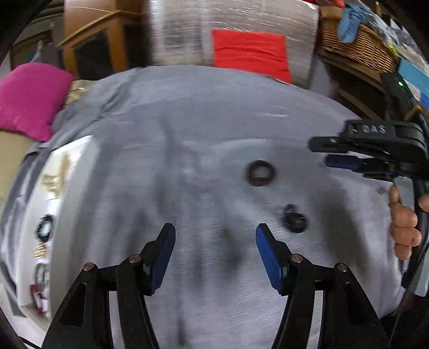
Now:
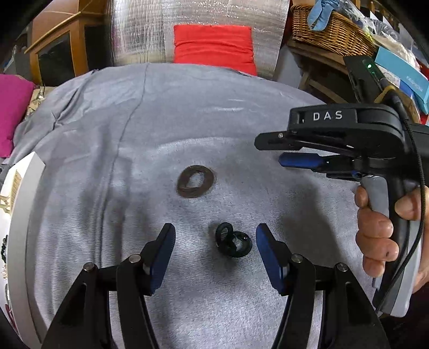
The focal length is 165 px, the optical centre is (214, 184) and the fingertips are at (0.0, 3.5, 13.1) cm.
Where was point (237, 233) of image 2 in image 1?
[297, 215]
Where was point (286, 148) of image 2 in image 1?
[336, 150]
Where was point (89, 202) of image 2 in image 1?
[162, 185]
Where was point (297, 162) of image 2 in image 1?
[339, 163]
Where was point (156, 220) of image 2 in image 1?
[230, 203]
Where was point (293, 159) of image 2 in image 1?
[338, 160]
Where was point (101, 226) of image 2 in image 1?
[178, 206]
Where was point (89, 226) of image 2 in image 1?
[165, 205]
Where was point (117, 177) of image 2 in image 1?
[186, 166]
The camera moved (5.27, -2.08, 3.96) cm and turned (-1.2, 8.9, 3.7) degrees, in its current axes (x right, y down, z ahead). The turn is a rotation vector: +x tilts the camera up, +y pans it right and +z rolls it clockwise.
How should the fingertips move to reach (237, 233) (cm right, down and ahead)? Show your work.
Same point in image 1: (297, 215)
Lens distortion: too large to triangulate
Depth ≈ 15.7 cm
Right of the camera ≈ 2.3 cm
Down from the camera ≈ 4.9 cm
From the fingertips = (right, down, depth) − fingertips = (2.3, 4.9, 15.7) − (0.0, 3.5, 13.1) = (2.3, 1.4, 2.6) cm
If I closed now, would that point be between the fingertips? no
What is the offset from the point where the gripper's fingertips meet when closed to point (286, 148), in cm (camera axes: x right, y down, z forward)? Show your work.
Same point in image 1: (336, 150)
Lens distortion: too large to triangulate
Depth ≈ 14.5 cm
Right of the camera ≈ 6.9 cm
Down from the camera ≈ -3.5 cm
From the fingertips = (right, down, depth) − fingertips = (6.9, -3.5, 14.5) − (0.0, 3.5, 13.1) = (6.9, -7.0, 1.4) cm
If I closed now, would that point be between the fingertips? no
